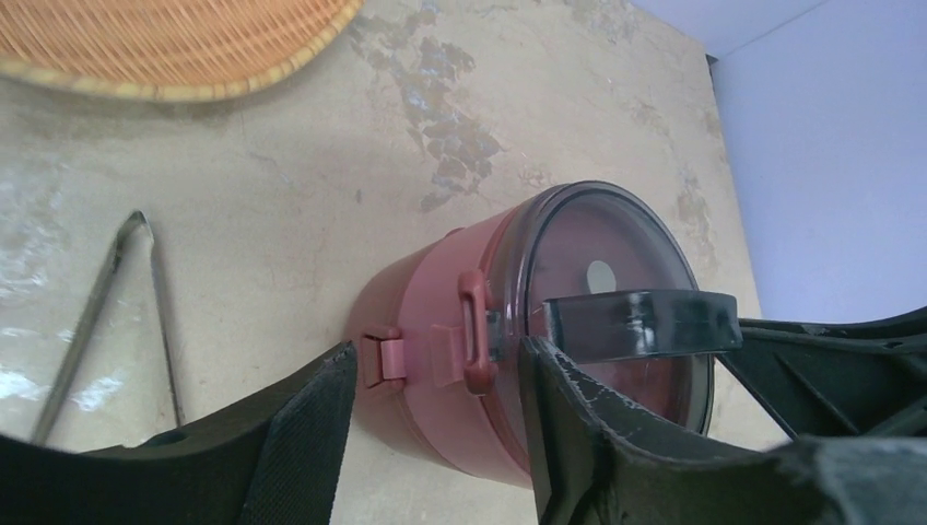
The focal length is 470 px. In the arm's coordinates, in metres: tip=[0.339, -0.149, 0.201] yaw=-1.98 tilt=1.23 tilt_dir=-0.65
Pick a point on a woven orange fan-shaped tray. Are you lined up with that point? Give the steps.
Woven orange fan-shaped tray: at (149, 49)
Spot straight below the gripper: (290, 379)
Offset right in the image ~ -0.110 m
Offset up in the image ~ 0.183 m
Image right, in the arm's axes = (cos(yaw), sin(yaw)) = (cos(-1.98), sin(-1.98)) = (-0.398, -0.917)
Image up, in the arm's axes = (-sin(yaw), cos(yaw)) = (0.917, -0.398)
Move = offset right * image right + offset up * image up = -0.110 * (-0.398, -0.917) + 0.183 * (0.917, -0.398) = (0.212, 0.028) m
New position = tip + move = (0.339, -0.149) + (0.212, 0.028) = (0.551, -0.121) m
Distance to move = sqrt(0.212**2 + 0.028**2) = 0.214 m
Lined up (within 0.02 m)? 0.214 >= 0.02, so no
